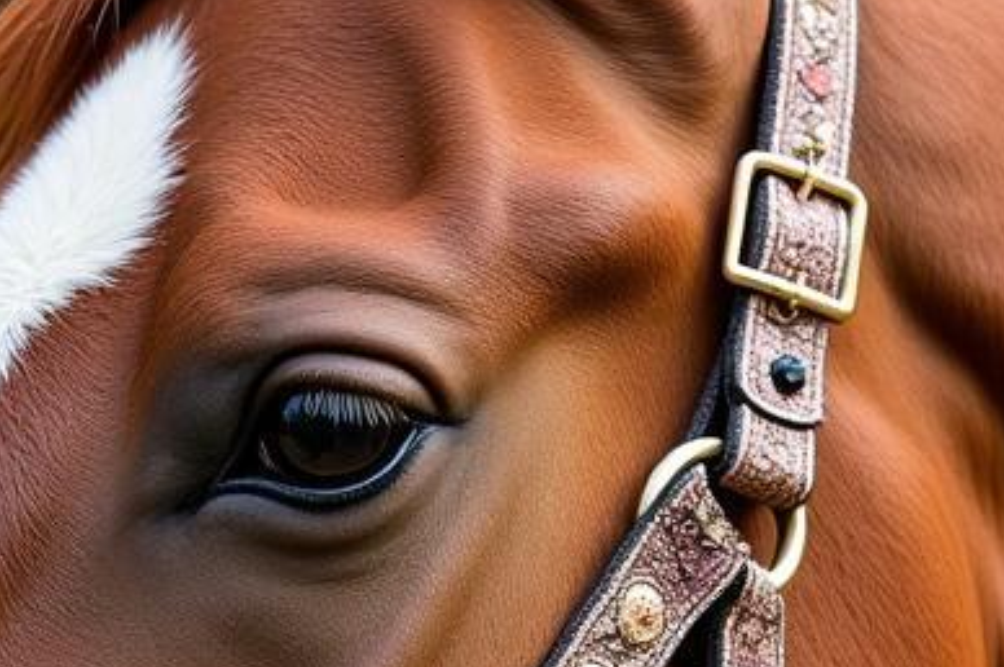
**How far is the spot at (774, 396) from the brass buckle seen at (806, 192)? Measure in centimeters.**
5.9 cm.

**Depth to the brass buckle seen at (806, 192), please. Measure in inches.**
46.9 in.

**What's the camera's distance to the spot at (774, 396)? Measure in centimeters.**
117.7 cm.

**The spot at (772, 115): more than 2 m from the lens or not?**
No.

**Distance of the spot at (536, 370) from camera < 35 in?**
No.

